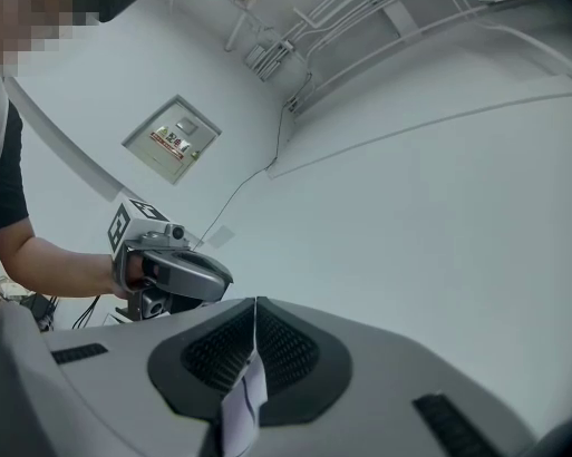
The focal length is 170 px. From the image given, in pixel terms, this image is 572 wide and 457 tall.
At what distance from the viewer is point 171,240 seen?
0.19 m

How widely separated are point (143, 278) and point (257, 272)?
0.57 metres

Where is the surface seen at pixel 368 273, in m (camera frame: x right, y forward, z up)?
(0.208, 0.409, -0.113)

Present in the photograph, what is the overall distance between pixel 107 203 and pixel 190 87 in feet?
3.83

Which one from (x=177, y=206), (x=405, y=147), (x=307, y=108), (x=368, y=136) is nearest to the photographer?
(x=405, y=147)

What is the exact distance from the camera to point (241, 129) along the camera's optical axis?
130.4cm

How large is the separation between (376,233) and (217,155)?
1.21 metres

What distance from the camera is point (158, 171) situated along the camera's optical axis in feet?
3.09

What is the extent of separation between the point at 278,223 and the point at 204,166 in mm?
773

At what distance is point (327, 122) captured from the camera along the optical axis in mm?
1209

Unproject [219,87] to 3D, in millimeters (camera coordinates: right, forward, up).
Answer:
(-566, 1164, 1286)

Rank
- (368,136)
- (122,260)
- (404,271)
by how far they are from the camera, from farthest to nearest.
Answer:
(368,136) > (404,271) > (122,260)

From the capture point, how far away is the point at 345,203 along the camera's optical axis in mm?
612

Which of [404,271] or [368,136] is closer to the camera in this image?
[404,271]

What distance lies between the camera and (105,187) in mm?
804

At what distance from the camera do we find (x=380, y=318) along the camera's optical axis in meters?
0.33

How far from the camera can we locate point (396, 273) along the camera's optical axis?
1.183 feet

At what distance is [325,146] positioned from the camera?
0.98 m

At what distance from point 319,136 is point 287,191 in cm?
53.2

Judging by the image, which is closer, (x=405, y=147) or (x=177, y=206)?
(x=405, y=147)

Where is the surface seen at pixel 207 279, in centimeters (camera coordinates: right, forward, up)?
(-7.3, 14.6, -4.9)

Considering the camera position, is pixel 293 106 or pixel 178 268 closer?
pixel 178 268

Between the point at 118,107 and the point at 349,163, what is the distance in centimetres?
159.3
